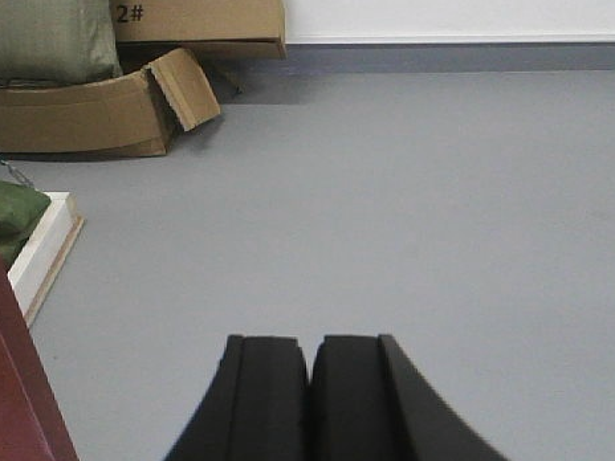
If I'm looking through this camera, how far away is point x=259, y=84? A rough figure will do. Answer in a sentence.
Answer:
Point x=259, y=84 appears at a camera distance of 230 cm.
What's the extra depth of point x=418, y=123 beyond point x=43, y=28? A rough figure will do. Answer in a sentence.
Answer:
The extra depth of point x=418, y=123 over point x=43, y=28 is 38 cm.
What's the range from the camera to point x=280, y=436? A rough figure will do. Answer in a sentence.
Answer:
Point x=280, y=436 sits 10 cm from the camera.
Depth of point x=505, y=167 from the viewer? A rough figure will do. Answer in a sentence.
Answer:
The depth of point x=505, y=167 is 184 cm.
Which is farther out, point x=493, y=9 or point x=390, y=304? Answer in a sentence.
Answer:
Of the two, point x=493, y=9 and point x=390, y=304, the farther is point x=493, y=9.
